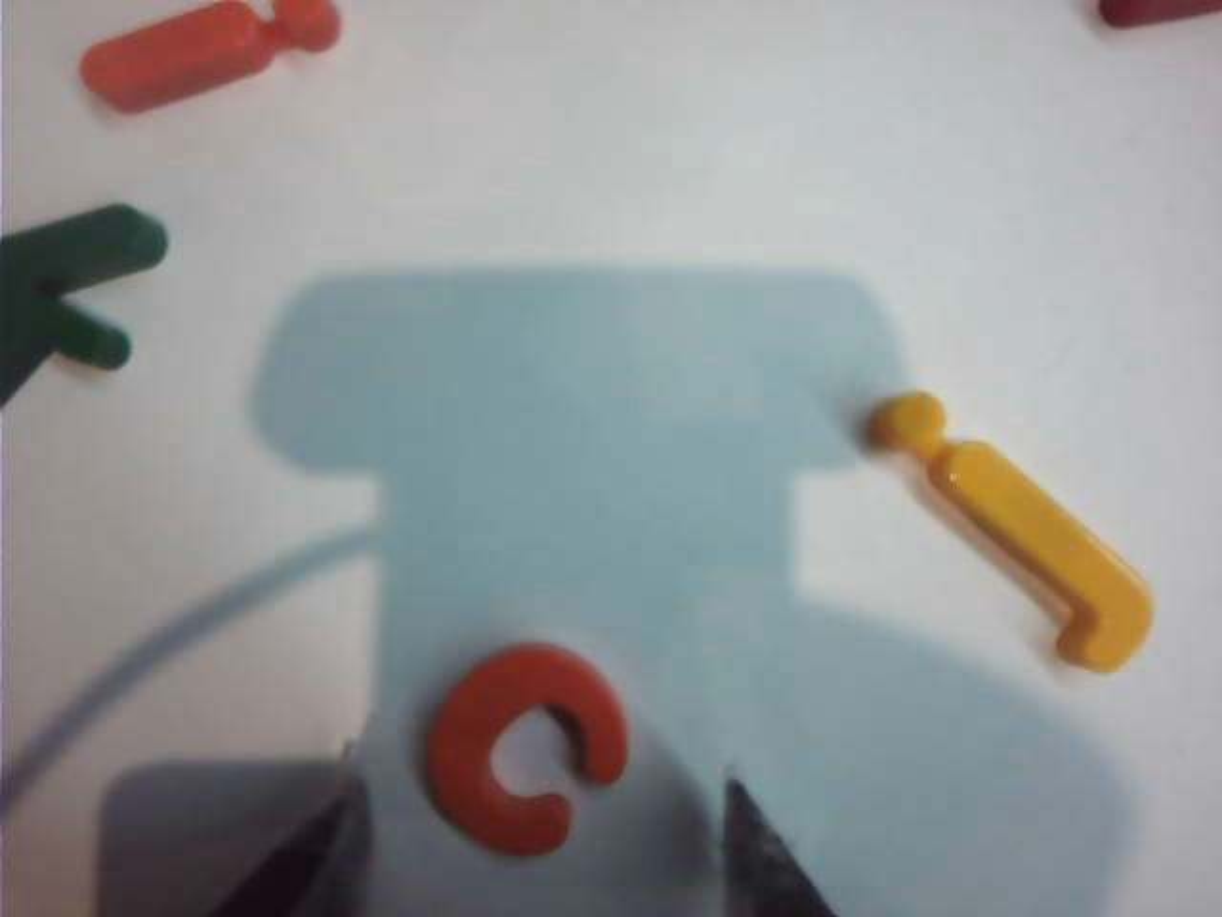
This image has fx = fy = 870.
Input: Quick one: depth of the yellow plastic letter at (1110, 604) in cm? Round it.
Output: Around 10 cm
